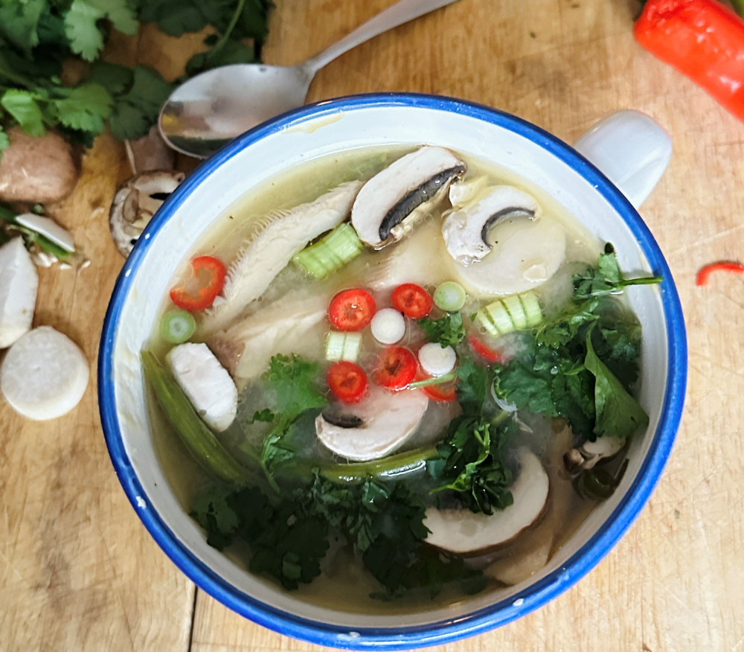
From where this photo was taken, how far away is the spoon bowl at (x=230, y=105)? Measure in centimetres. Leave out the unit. 26.7
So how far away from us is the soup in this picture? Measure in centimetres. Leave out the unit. 24.4
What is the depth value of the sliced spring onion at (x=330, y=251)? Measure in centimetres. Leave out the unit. 25.1
